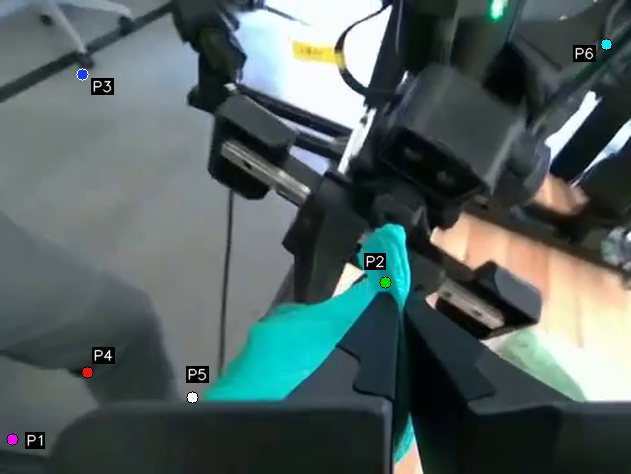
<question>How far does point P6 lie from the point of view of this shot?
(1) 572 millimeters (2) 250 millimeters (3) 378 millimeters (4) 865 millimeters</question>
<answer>(2) 250 millimeters</answer>
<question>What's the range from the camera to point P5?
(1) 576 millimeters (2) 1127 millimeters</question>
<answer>(2) 1127 millimeters</answer>
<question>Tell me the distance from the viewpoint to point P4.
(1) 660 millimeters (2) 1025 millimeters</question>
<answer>(1) 660 millimeters</answer>
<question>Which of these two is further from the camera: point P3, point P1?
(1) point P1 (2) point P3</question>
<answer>(2) point P3</answer>
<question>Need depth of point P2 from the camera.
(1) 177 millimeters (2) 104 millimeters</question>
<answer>(2) 104 millimeters</answer>
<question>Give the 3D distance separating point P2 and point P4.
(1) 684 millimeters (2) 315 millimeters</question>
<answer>(1) 684 millimeters</answer>
